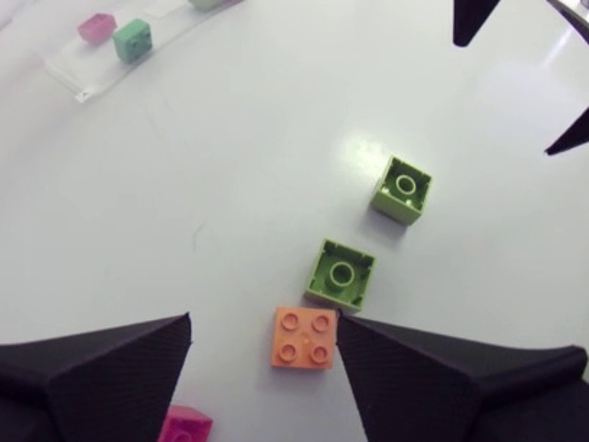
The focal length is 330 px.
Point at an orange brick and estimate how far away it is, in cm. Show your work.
Location: (304, 339)
Endpoints: (302, 369), (305, 308)
Size in the image = √((305 - 302)² + (369 - 308)²) = 61 px
Actual size ≈ 3.2 cm
Distance = focal length × actual size / size in the image = 330 × 3.2 / 61 = 17.3 cm
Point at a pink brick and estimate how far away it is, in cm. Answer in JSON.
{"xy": [183, 438], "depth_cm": 14.1}
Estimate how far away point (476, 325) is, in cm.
17.8
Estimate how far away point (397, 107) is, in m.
0.24
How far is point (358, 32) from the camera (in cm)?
28.1
